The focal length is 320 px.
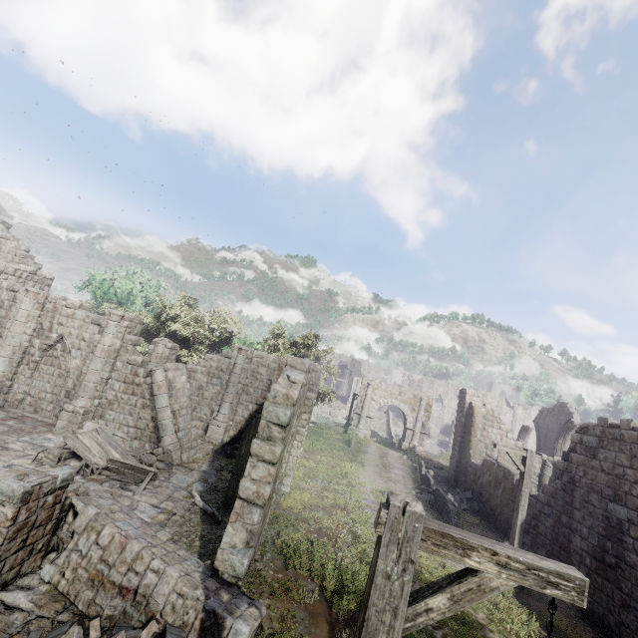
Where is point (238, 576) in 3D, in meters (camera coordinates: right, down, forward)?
(-1.80, 5.79, 7.17)

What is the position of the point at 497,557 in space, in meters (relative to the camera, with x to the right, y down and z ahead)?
(1.38, 1.84, 2.46)

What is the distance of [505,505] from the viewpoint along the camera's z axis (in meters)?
16.7

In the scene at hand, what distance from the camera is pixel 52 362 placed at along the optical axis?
16.4 m

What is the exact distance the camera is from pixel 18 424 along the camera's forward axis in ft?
47.2

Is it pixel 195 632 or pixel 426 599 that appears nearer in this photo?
pixel 426 599

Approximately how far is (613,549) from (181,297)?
28.9 meters

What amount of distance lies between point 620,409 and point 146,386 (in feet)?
309

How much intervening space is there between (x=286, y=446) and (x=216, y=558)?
3737 mm

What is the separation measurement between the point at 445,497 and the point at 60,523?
16577 millimetres

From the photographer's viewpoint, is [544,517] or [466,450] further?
[466,450]

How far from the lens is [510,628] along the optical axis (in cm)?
902

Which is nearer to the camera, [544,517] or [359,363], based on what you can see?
[544,517]

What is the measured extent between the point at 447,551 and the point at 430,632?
8140 millimetres

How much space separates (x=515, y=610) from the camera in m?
10.1

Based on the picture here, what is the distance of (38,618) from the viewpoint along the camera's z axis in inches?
232

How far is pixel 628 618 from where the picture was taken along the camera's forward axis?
9.66 m

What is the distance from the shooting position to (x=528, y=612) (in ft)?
33.2

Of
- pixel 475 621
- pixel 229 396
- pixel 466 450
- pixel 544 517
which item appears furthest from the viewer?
pixel 466 450

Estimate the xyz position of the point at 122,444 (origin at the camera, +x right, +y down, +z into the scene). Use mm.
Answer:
(-9272, 5892, 15023)

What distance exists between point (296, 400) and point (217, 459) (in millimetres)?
10053

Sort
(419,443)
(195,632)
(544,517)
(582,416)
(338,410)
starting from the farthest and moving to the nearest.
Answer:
(582,416), (338,410), (419,443), (544,517), (195,632)

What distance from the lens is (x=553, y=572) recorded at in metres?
2.40
